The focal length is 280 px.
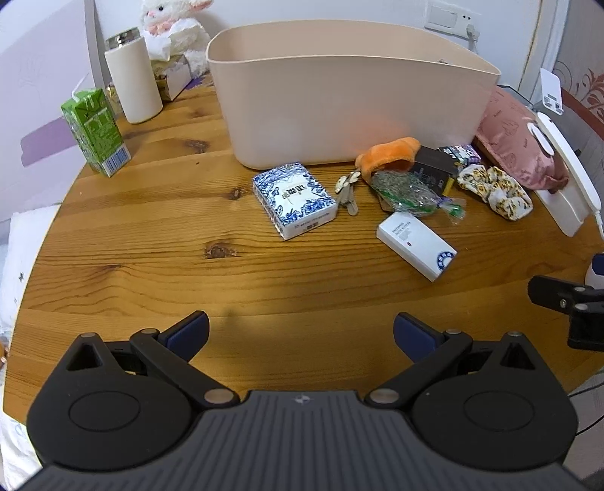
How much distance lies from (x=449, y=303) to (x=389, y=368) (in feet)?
0.226

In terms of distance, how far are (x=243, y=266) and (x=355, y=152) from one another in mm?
150

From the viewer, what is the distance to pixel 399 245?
0.669ft

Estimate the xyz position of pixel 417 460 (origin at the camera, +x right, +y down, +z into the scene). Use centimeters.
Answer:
(2.1, 4.0, 3.8)

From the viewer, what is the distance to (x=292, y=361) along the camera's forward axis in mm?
169

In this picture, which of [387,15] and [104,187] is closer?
[104,187]

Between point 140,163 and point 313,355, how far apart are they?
0.297m

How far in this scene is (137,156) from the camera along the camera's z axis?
0.306 m

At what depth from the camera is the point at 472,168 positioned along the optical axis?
0.251 m

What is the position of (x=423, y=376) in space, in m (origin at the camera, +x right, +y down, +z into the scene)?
(0.033, 0.035, 0.066)

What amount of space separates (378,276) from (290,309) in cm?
7.0

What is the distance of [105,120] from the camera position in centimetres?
24.2

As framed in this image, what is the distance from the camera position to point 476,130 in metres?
0.257

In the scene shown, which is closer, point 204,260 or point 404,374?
point 404,374

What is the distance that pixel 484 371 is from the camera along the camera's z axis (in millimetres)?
62

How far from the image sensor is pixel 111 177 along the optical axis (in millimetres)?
285

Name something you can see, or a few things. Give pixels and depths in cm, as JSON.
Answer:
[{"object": "beige bin", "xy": [351, 94], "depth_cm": 20.1}]

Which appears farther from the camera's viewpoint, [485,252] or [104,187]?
[104,187]
